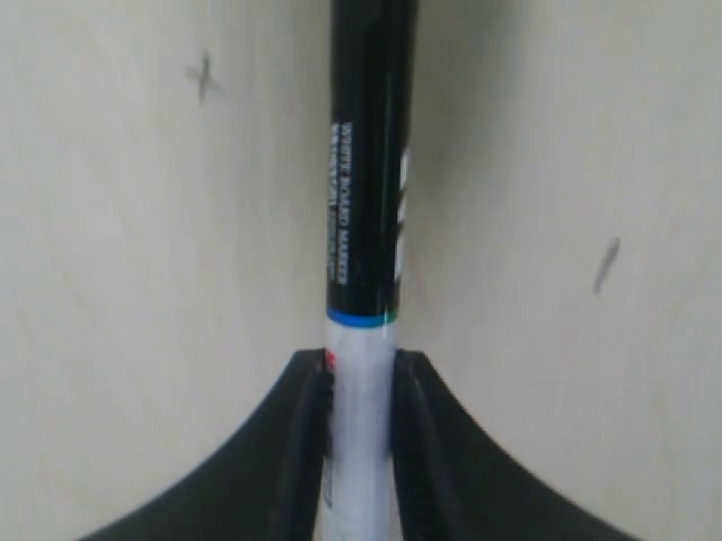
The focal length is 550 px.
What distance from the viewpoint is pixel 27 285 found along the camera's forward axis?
0.462ft

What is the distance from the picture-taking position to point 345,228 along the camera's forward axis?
0.094m

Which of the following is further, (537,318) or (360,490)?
(537,318)

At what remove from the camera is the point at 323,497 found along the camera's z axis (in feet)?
0.354

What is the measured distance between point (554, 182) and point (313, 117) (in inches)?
2.28

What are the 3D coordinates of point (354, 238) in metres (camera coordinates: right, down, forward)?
(-0.001, -0.001, 0.094)

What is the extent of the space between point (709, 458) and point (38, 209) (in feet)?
0.601

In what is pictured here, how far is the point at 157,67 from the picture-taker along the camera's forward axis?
124 millimetres

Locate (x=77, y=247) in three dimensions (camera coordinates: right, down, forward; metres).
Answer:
(-0.069, 0.000, 0.137)

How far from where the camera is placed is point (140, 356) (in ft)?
0.479

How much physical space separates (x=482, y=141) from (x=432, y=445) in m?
0.073

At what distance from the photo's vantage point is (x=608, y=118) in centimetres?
12.6

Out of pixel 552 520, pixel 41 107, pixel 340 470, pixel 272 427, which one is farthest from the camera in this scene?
pixel 41 107

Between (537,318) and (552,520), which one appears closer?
(552,520)

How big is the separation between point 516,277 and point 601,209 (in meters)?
0.025

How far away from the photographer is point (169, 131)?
0.128 meters

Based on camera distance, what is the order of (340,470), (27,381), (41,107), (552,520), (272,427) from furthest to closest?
(27,381) > (41,107) > (340,470) > (272,427) > (552,520)

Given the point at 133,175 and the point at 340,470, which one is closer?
the point at 340,470

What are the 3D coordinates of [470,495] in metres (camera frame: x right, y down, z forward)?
(0.014, 0.030, 0.068)

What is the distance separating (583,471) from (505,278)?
0.060 meters

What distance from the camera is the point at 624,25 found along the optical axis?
120 mm

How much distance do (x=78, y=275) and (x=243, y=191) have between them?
0.156ft

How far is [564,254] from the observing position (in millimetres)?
135
